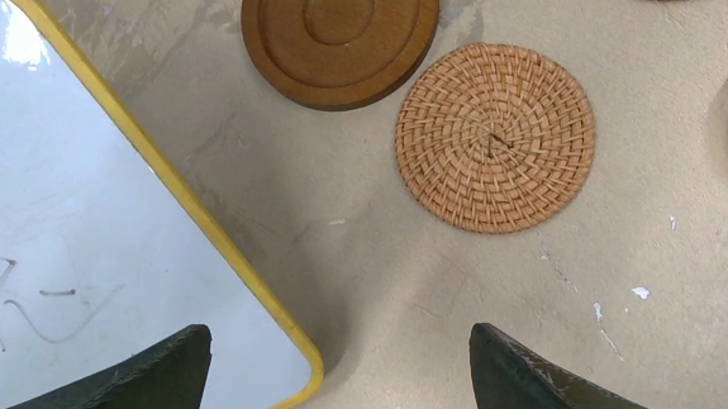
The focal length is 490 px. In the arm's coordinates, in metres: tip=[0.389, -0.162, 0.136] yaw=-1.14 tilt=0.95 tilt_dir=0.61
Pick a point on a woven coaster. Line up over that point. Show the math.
Woven coaster: at (495, 134)
Where the gripper would land: (400, 320)
Gap right in the picture ≈ 0.051 m
Gap up in the picture ≈ 0.094 m
Picture right, in the arm's axes = (cos(yaw), sin(yaw)) = (cos(-1.14), sin(-1.14)) = (0.418, -0.909)
Picture up, in the arm's axes = (-sin(yaw), cos(yaw)) = (0.909, 0.418)
Move = gap right × picture right + gap up × picture up = 0.051 × (0.418, -0.909) + 0.094 × (0.909, 0.418) = (0.107, -0.007) m
New position = tip + move = (0.389, -0.162) + (0.107, -0.007) = (0.496, -0.169) m
Distance to move = √(0.107² + (-0.007)²) = 0.107 m
Lined up before the move (within 0.02 m)? 0.107 ≥ 0.02, so no
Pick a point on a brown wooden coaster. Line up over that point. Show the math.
Brown wooden coaster: at (341, 18)
Where the gripper would land: (400, 320)
Gap right in the picture ≈ -0.029 m
Gap up in the picture ≈ 0.164 m
Picture right, in the arm's axes = (cos(yaw), sin(yaw)) = (cos(-1.14), sin(-1.14)) = (0.418, -0.909)
Picture up, in the arm's axes = (-sin(yaw), cos(yaw)) = (0.909, 0.418)
Move = gap right × picture right + gap up × picture up = -0.029 × (0.418, -0.909) + 0.164 × (0.909, 0.418) = (0.137, 0.095) m
New position = tip + move = (0.389, -0.162) + (0.137, 0.095) = (0.526, -0.067) m
Distance to move = √(0.137² + 0.095²) = 0.167 m
Lined up before the move (within 0.02 m)? 0.167 ≥ 0.02, so no
